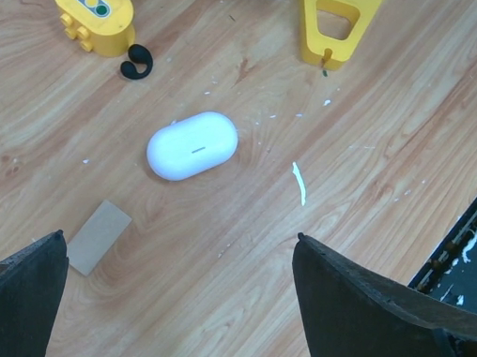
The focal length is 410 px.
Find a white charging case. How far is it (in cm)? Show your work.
Pixel: (193, 147)
Edges: (149, 163), (236, 128)
Span in pixels = sqrt((236 - 149)^2 + (163 - 128)^2) = 94 px
Actual span: about 6.7 cm
Depth = focal length * actual span / span in pixels = 410 * 6.7 / 94 = 29.2 cm
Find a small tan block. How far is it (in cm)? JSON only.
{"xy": [98, 236], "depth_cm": 27.8}
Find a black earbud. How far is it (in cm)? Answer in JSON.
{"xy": [136, 61], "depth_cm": 31.0}
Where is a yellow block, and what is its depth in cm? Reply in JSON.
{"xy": [94, 11], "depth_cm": 28.8}
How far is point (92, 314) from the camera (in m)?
0.280
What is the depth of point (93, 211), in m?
0.293
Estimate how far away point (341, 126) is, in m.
0.320
